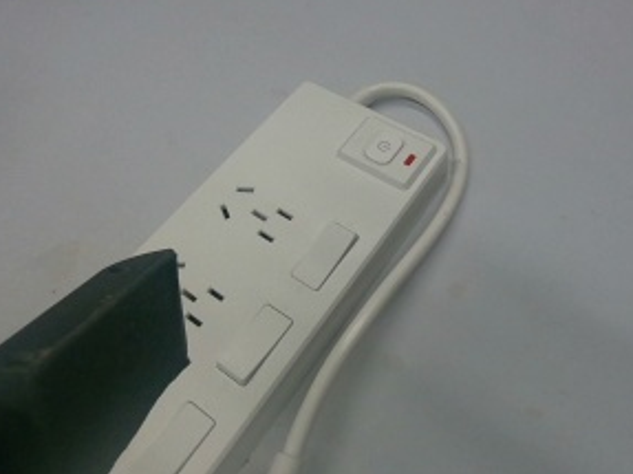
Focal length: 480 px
What would a ruler say the switch at (259, 336) is, lengthwise (mm)?
roughly 29 millimetres
how wide would u say the switch at (259, 336) is
Answer in mm.
roughly 14 millimetres
Between the switch at (259, 336) and the white power strip at (287, 234), how far is it (mm)?
roughly 45 millimetres
